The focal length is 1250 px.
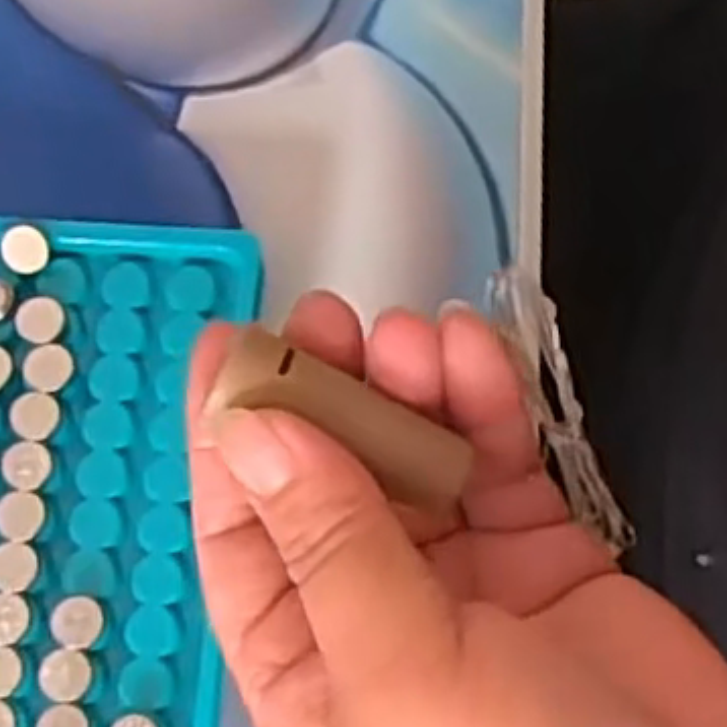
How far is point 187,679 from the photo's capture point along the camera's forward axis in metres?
0.28

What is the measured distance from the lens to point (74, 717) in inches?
10.43

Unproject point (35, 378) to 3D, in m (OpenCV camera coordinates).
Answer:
(-0.076, 0.004, 0.287)

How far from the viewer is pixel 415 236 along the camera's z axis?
1.067 feet

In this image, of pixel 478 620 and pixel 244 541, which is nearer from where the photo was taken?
pixel 478 620

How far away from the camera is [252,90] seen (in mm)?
333

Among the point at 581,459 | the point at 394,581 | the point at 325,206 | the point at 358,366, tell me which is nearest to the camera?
the point at 394,581

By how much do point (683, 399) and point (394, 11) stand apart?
12.7 cm

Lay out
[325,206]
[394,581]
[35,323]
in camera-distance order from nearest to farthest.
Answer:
[394,581]
[35,323]
[325,206]

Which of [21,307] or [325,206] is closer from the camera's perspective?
[21,307]

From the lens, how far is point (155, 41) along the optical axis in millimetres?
336

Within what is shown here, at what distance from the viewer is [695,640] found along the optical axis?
9.07 inches

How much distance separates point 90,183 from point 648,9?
0.19 m

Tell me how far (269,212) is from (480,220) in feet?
0.18

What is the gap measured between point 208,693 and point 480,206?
0.14 metres

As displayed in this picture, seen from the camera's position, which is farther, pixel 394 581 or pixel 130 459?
pixel 130 459

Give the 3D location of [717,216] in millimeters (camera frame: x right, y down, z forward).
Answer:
(92, -38, 329)

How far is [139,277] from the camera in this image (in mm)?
301

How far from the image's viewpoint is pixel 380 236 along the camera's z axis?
1.067ft

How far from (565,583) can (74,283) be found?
13.7 cm

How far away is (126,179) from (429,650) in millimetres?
171

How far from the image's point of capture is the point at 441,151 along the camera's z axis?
0.33 m

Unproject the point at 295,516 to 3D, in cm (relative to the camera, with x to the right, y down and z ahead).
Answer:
(-1.2, 2.6, 21.5)
